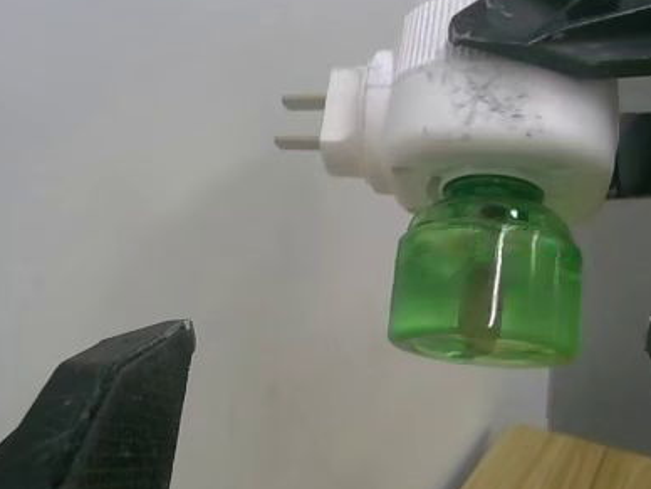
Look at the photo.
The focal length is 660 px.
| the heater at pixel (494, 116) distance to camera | 12.0 cm |
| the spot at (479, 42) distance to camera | 12.1 cm |
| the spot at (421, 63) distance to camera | 12.8 cm |
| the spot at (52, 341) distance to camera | 21.9 cm |
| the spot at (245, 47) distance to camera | 28.2 cm |
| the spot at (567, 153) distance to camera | 12.0 cm |
